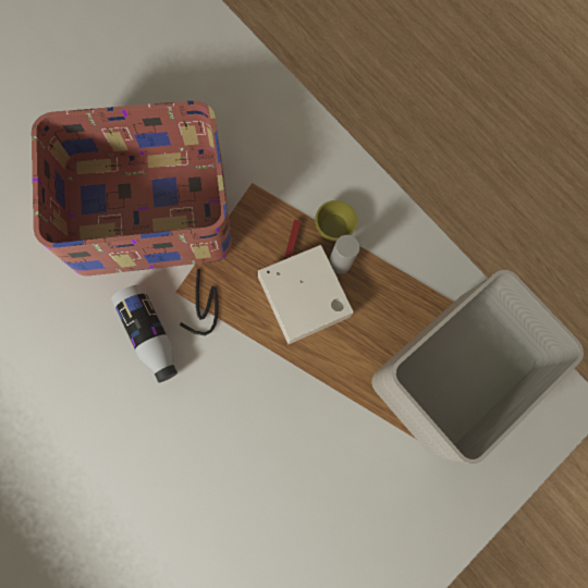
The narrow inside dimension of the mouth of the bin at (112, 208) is 18.7cm.
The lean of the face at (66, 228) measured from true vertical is 2 degrees.
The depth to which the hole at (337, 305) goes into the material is 1.2cm.
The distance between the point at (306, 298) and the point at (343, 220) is 16.0cm.
